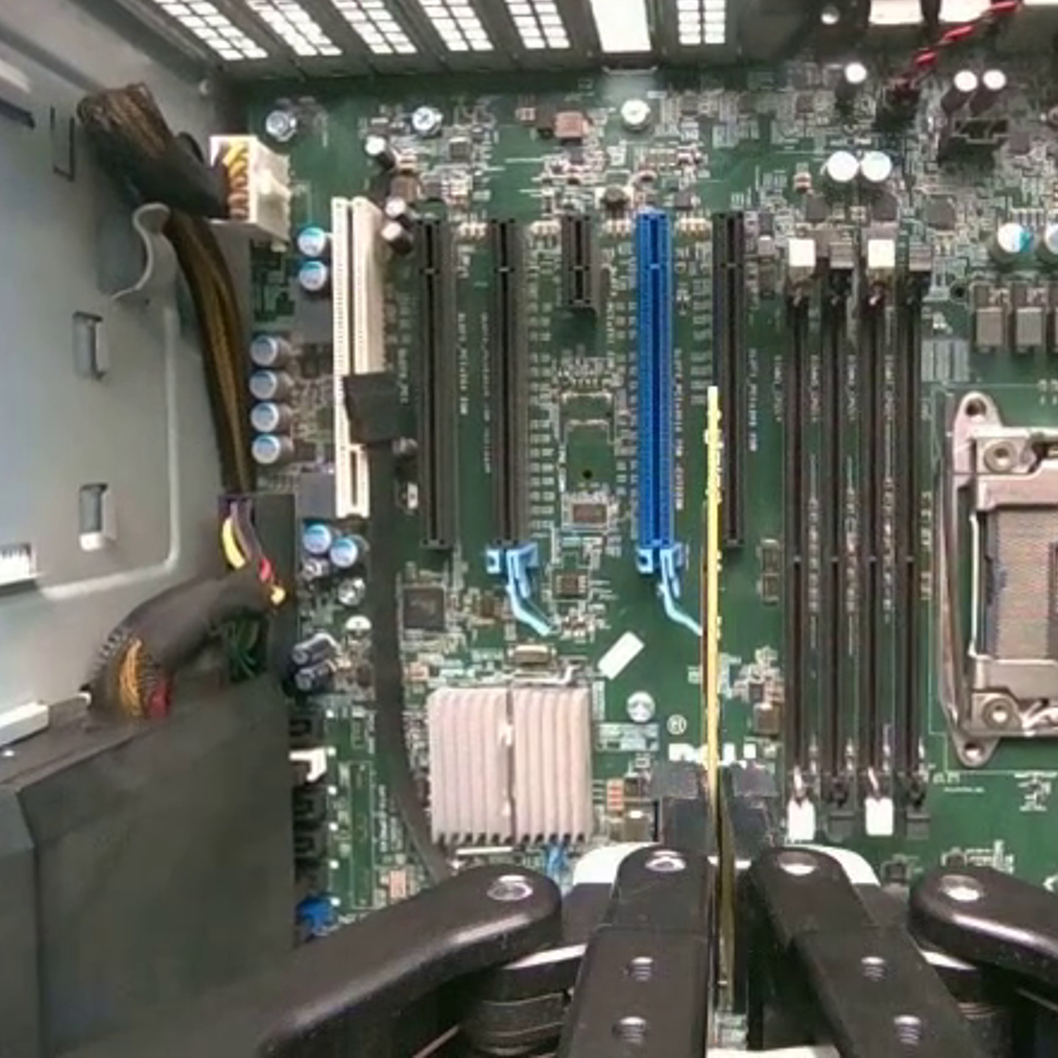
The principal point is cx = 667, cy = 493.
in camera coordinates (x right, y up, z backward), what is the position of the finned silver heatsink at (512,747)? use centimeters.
(-4.3, -7.0, -26.2)
